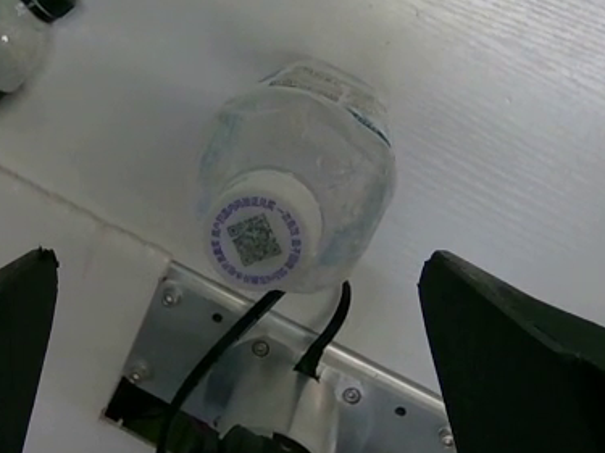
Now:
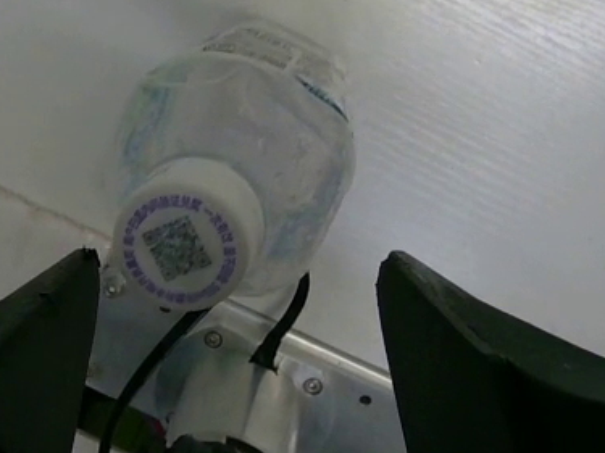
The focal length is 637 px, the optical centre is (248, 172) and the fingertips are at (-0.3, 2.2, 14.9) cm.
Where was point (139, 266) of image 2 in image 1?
[223, 254]
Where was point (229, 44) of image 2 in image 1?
[291, 80]
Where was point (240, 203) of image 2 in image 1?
[304, 205]
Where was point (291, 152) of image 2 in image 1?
[343, 169]
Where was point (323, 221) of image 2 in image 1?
[368, 230]
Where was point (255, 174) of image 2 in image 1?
[315, 185]
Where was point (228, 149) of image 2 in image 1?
[292, 164]
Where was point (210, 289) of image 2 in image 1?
[279, 273]
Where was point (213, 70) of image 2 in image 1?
[279, 100]
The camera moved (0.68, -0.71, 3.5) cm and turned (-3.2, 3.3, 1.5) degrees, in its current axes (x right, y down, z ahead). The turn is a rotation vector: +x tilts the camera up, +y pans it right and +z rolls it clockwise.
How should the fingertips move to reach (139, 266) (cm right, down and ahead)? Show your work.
Same point in image 1: (223, 254)
Lens distortion: small
Corrected for the turn = (223, 254) rotated by (3.2, -3.3, -1.5) degrees = (188, 219)
Disparity in x = 188 - 139 = 49 px
Pixels from centre = 188 - 248 = -60 px
Depth = (focal length × move right - pixels from centre × move ahead) / disparity = (637 × 0.68 - (-60) × 3.5) / 49 = (433.16 - (-210)) / 49 = 643.16 / 49 = 13.1 cm
Right of the camera = (x - centre x) × depth / focal length = (139 - 248) × 13.1 / 637 = -2.2 cm
Down from the camera = (y - centre y) × depth / focal length = (266 - 172) × 13.1 / 637 = 1.9 cm
From the fingertips = (right, down, depth) - fingertips = (-2.2, 1.9, 13.1) - (-0.3, 2.2, 14.9) = (-1.9, -0.3, -1.8) cm
Between the fingers? maybe
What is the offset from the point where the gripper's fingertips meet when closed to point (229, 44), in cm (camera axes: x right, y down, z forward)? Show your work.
Same point in image 1: (291, 80)
Lens distortion: small
Corrected for the turn = (291, 80) rotated by (3.2, -3.3, -1.5) degrees = (252, 43)
Disparity in x = 252 - 229 = 23 px
Pixels from centre = 252 - 248 = 4 px
Depth = (focal length × move right - pixels from centre × move ahead) / disparity = (637 × 0.68 - 4 × 3.5) / 23 = (433.16 - 14) / 23 = 419.16 / 23 = 18.2 cm
Right of the camera = (x - centre x) × depth / focal length = (229 - 248) × 18.2 / 637 = -0.5 cm
Down from the camera = (y - centre y) × depth / focal length = (44 - 172) × 18.2 / 637 = -3.7 cm
From the fingertips = (right, down, depth) - fingertips = (-0.5, -3.7, 18.2) - (-0.3, 2.2, 14.9) = (-0.2, -5.9, 3.3) cm
Between the fingers? no
